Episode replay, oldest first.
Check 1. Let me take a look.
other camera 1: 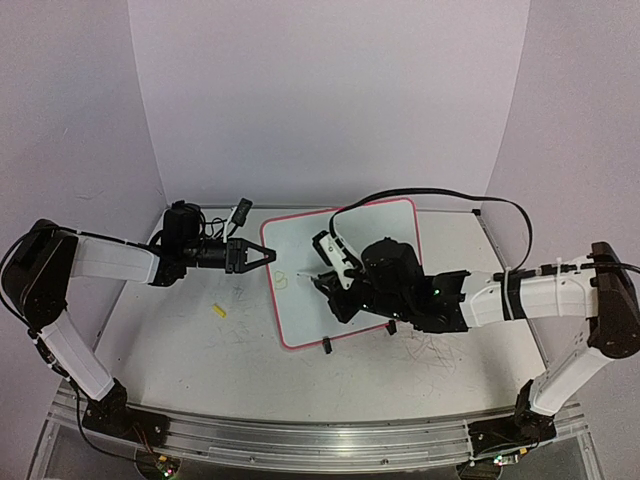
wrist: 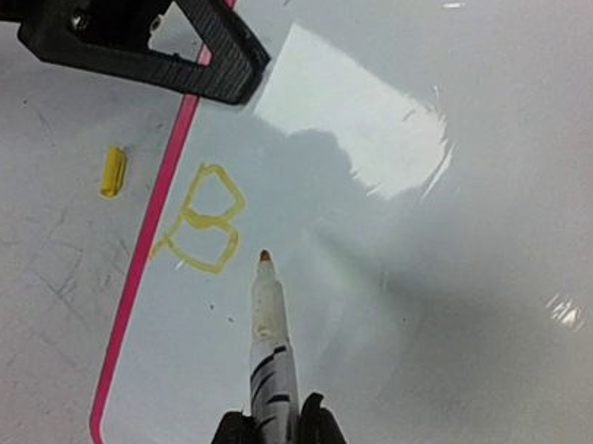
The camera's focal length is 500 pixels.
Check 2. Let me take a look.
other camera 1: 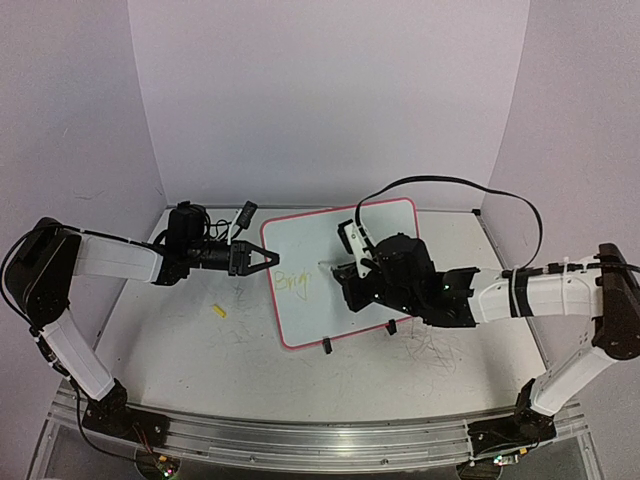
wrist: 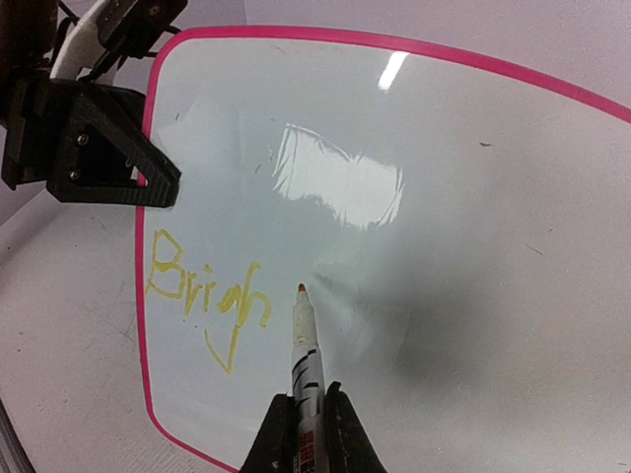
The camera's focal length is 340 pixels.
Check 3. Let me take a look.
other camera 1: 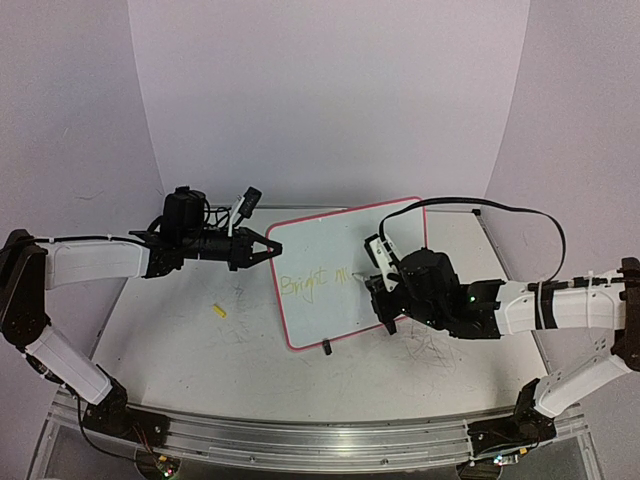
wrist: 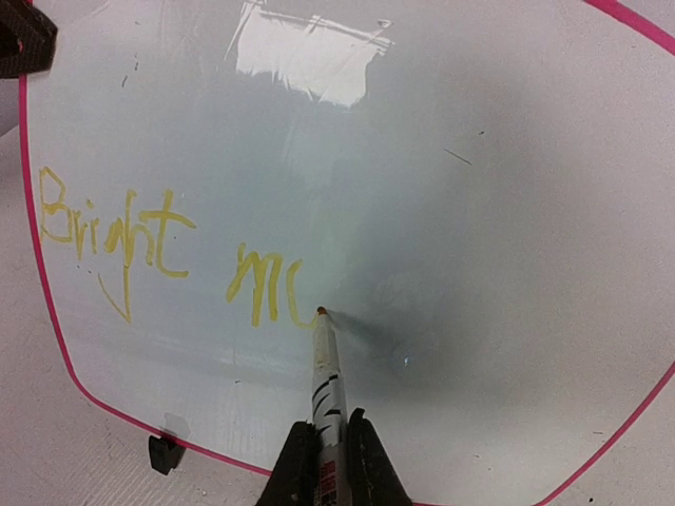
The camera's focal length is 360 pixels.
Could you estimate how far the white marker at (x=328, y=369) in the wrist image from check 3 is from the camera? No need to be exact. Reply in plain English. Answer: In camera coordinates, the white marker at (x=328, y=369) in the wrist image from check 3 has a depth of 11 cm.
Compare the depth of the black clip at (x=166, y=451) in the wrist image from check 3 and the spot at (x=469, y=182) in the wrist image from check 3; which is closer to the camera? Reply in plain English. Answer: Between the black clip at (x=166, y=451) in the wrist image from check 3 and the spot at (x=469, y=182) in the wrist image from check 3, the one more in the foreground is the spot at (x=469, y=182) in the wrist image from check 3.
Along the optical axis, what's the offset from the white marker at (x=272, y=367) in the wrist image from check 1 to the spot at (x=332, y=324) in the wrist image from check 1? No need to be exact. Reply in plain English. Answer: Depth-wise, the spot at (x=332, y=324) in the wrist image from check 1 exceeds the white marker at (x=272, y=367) in the wrist image from check 1 by 7 cm.
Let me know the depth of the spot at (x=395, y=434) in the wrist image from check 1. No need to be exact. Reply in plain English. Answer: The camera's distance to the spot at (x=395, y=434) in the wrist image from check 1 comes out to 17 cm.
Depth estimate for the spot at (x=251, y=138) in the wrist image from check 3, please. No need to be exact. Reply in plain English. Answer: The distance from the camera to the spot at (x=251, y=138) in the wrist image from check 3 is 12 cm.
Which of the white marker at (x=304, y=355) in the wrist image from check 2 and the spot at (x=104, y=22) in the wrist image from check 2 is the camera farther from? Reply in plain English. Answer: Of the white marker at (x=304, y=355) in the wrist image from check 2 and the spot at (x=104, y=22) in the wrist image from check 2, the one farther from the camera is the spot at (x=104, y=22) in the wrist image from check 2.
